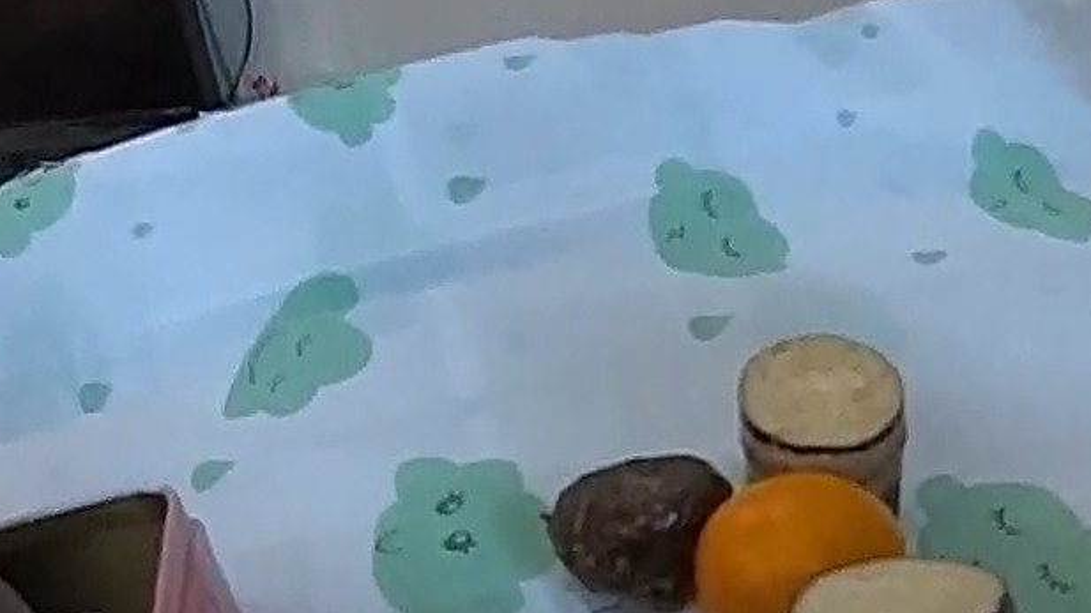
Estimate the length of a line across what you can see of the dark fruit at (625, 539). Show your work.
Actual span ≈ 3.3 cm
Edge pixels: (602, 598), (658, 455)
Apparent span = √((658 − 602)² + (598 − 455)²) = 154 px
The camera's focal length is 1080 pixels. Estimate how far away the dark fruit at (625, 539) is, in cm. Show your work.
Distance from the camera = focal length × actual span / apparent span = 1080 × 3.3 / 154 = 23.1 cm
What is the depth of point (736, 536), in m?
0.199
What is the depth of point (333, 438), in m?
0.298
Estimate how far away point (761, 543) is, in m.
0.196
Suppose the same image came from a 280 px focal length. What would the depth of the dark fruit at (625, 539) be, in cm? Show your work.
Distance from the camera = focal length × actual span / apparent span = 280 × 3.3 / 154 = 6.0 cm
